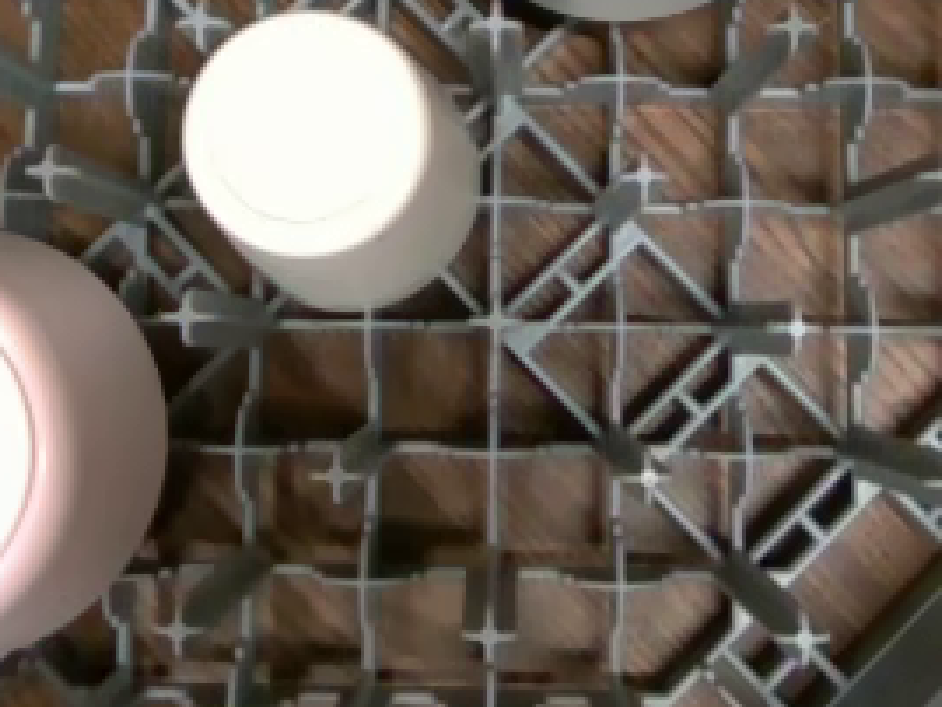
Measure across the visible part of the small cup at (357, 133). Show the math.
Physical size ≈ 5.8 cm
Endpoints: (241, 250), (422, 69)
Size in pixels = √((422 - 241)² + (250 - 69)²) = 256 px
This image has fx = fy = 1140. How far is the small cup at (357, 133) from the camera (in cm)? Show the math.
Distance = focal length × physical size / size in pixels = 1140 × 5.8 / 256 = 25.8 cm
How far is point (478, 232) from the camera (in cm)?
36.0
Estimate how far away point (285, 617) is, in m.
0.354
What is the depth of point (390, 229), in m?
0.261
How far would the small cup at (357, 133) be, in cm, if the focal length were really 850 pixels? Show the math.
Distance = focal length × physical size / size in pixels = 850 × 5.8 / 256 = 19.3 cm
